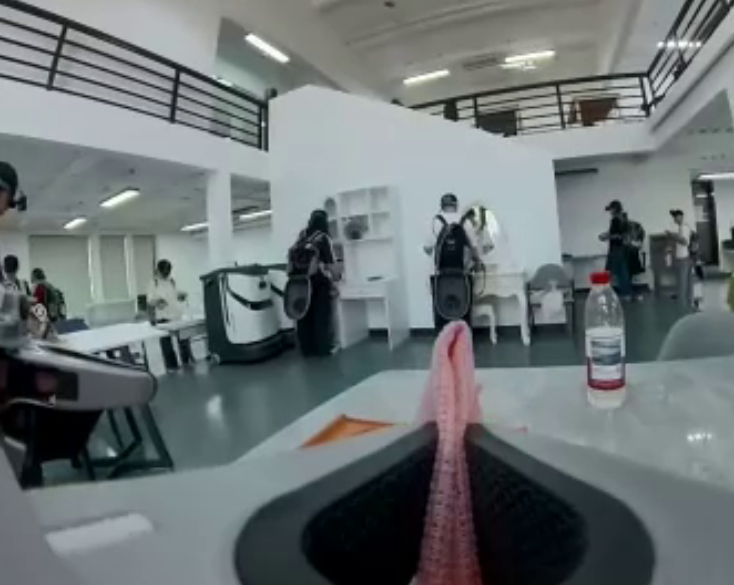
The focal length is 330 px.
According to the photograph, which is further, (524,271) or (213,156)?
(213,156)

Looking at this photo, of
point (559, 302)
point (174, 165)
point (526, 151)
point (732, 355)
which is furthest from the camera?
point (174, 165)

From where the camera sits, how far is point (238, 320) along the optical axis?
3.700m

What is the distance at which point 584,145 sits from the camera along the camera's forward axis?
3.872 metres

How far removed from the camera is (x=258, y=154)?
473.3 cm

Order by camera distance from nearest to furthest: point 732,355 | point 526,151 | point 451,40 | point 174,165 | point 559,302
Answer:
point 732,355, point 559,302, point 526,151, point 174,165, point 451,40

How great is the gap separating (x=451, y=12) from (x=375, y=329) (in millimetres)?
6256

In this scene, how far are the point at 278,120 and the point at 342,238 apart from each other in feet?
7.110

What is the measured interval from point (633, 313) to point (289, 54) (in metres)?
7.021

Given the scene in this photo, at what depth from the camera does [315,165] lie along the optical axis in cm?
439.1

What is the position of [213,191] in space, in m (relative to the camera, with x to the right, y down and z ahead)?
(-2.034, -1.260, 4.290)

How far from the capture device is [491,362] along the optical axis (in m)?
2.786

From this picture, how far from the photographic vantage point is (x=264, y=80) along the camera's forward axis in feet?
20.648

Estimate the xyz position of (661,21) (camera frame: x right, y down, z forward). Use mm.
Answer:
(5630, -5548, 3753)

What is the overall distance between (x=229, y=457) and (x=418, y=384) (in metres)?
1.642

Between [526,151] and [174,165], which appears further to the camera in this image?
[174,165]

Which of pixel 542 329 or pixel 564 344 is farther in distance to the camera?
pixel 542 329

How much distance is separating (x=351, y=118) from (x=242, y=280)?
2.388 metres

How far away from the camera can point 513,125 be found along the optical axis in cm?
458.9

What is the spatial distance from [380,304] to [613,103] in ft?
15.649

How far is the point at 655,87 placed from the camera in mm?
3291

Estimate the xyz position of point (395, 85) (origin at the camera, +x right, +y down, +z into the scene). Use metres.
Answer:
(0.528, -5.291, 7.712)

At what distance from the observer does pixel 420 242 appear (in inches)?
153.99
